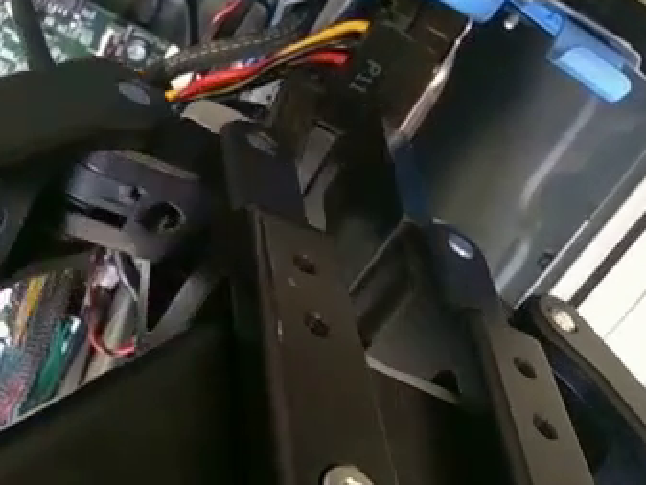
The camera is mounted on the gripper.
Query: Looking at this photo, what's the depth of the surface at (359, 114)? I need it in cm.
Result: Approx. 15.6 cm
Query: distance from camera to the surface at (12, 271)? I need it in cm.
Result: Approx. 9.8 cm
Query: Find the distance between the surface at (516, 2) and the camera. I need it in cm.
Result: Approx. 14.9 cm
Query: How far does the surface at (171, 160) lie from the point of view of this shot? I need it in cm.
Result: Approx. 11.0 cm
